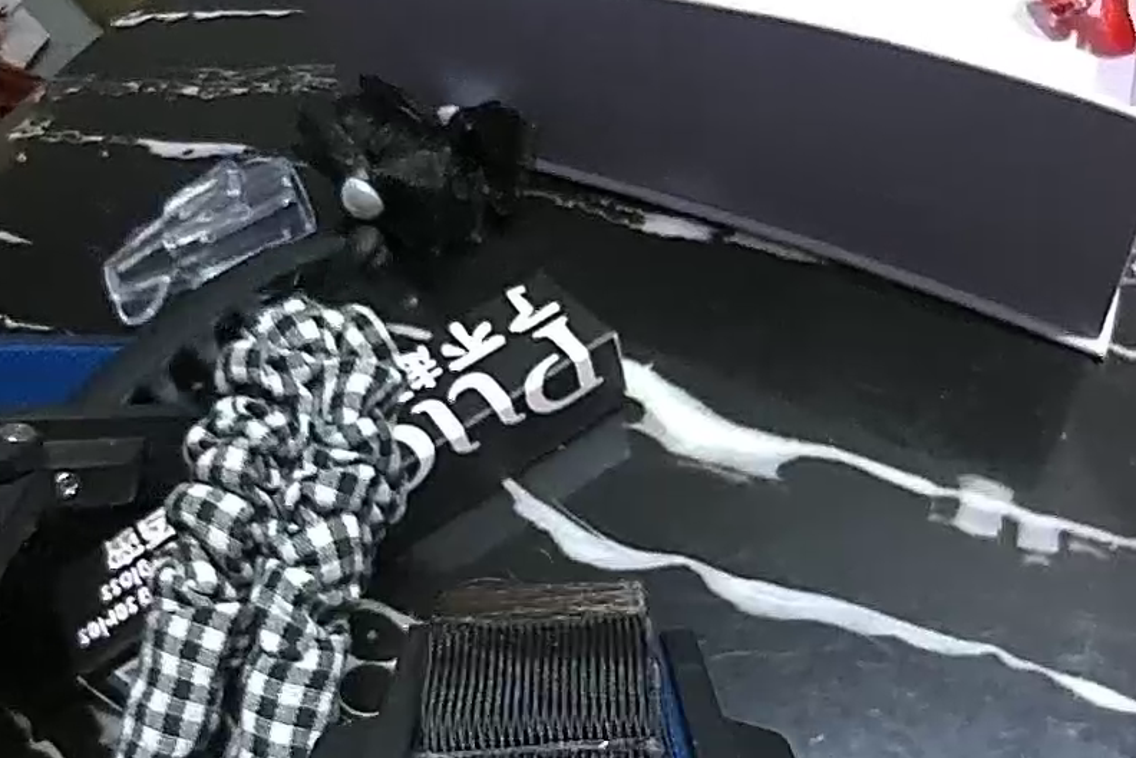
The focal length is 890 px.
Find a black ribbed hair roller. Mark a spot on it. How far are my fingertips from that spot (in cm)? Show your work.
Where the fingertips would meet: at (560, 664), depth: about 12.9 cm
Black ribbed hair roller: at (538, 691), depth: about 9.8 cm
Forward = object depth - fingertip depth = 9.8 - 12.9 = -3.1 cm
Right of the fingertips: about -0.3 cm
Down from the fingertips: about -0.6 cm
Distance = sqrt(forward^2 + right^2 + down^2) = sqrt((-3.1)^2 + (-0.3)^2 + (-0.6)^2) = 3.2 cm
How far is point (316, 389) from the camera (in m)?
0.139
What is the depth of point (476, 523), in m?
0.165
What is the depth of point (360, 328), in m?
0.147
